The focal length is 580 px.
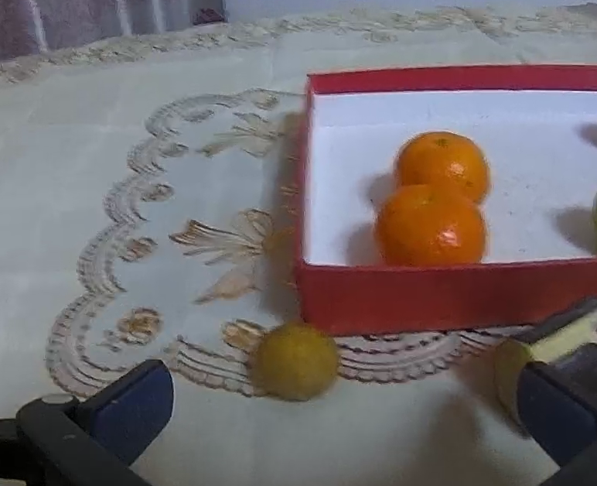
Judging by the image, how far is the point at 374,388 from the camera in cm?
18.6

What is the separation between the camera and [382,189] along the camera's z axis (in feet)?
0.93

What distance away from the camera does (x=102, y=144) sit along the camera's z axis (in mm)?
365

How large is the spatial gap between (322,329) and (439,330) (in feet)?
0.14

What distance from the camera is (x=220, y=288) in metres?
0.23

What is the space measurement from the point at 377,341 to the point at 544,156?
0.16 meters

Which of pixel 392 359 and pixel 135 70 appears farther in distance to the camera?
pixel 135 70

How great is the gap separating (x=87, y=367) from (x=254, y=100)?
0.25 m

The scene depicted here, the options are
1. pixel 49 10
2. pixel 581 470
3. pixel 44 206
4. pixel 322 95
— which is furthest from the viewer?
pixel 49 10

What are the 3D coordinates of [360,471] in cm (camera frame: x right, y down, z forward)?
(1.7, 6.7, 16.0)

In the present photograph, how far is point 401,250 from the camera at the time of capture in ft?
0.67

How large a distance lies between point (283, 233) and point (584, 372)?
0.15m

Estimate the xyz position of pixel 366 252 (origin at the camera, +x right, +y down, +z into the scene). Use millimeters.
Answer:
(29, 4, 245)

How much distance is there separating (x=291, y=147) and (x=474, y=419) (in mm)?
206

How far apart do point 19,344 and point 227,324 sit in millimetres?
89

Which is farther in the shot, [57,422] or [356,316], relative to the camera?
[356,316]

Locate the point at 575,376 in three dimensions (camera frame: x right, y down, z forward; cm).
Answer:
(7.7, 3.8, 14.6)

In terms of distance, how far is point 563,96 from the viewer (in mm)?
329

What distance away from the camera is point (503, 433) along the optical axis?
0.16 m

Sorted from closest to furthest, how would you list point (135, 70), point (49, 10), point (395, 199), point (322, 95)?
point (395, 199) < point (322, 95) < point (135, 70) < point (49, 10)

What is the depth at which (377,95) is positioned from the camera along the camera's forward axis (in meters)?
0.34

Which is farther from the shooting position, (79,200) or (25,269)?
(79,200)

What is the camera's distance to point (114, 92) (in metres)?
0.44
